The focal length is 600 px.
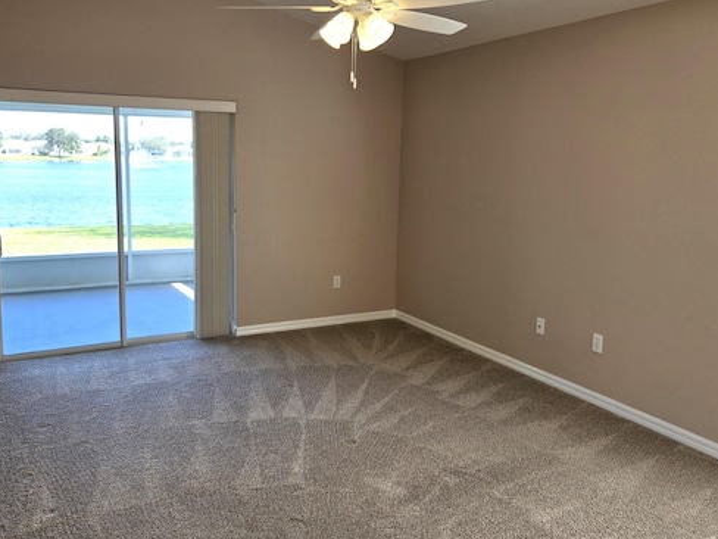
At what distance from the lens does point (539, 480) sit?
314 centimetres

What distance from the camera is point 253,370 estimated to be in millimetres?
4549

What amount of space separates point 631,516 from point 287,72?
4.14m

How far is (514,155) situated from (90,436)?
3.49 m

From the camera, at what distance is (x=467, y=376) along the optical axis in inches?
181

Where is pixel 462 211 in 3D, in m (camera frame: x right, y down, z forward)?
(0.88, -0.50, 5.15)

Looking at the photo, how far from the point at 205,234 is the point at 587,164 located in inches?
122

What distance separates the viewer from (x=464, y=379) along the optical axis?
453 cm

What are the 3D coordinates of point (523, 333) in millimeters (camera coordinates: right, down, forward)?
(1253, 487, 4669)

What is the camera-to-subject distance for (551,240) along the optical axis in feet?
14.3

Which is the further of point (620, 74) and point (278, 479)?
point (620, 74)

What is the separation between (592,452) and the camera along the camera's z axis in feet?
11.4

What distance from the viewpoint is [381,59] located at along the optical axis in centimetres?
560

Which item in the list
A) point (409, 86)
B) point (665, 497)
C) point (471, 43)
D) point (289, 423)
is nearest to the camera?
point (665, 497)

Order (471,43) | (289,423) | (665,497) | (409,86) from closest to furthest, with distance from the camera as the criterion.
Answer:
1. (665,497)
2. (289,423)
3. (471,43)
4. (409,86)

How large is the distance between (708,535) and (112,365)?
3.90 m

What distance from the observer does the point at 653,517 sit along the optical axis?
2864 mm

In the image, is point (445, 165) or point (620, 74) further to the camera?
point (445, 165)

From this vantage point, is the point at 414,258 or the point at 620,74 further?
the point at 414,258

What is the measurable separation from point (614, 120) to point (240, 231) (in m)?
3.06

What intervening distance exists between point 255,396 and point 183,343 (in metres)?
1.38

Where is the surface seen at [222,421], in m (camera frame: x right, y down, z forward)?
(-0.84, 0.93, 3.66)

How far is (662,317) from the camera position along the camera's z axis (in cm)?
367
